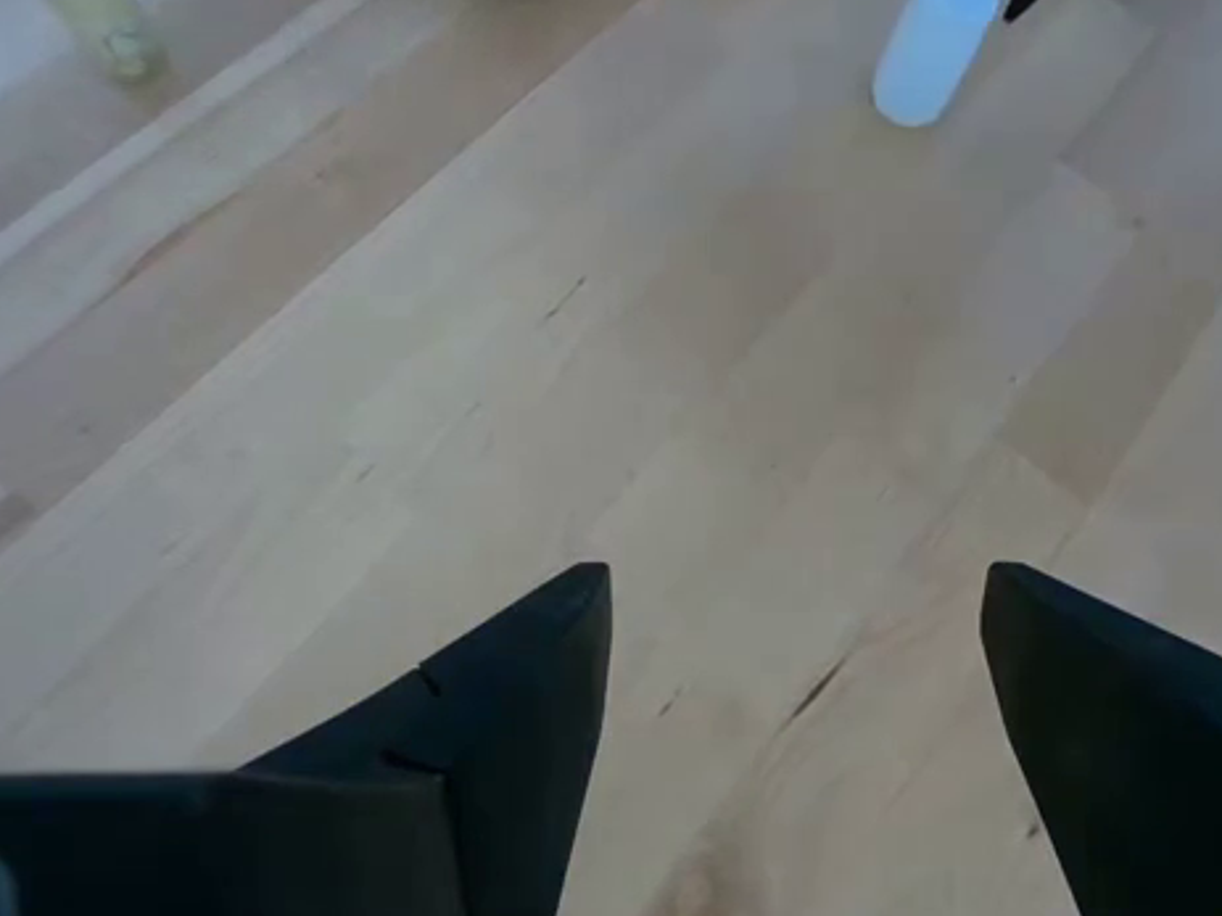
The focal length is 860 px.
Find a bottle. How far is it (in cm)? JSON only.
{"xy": [932, 75], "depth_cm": 34.7}
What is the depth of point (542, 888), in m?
0.082
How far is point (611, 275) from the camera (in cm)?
33.5
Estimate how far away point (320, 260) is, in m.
0.321
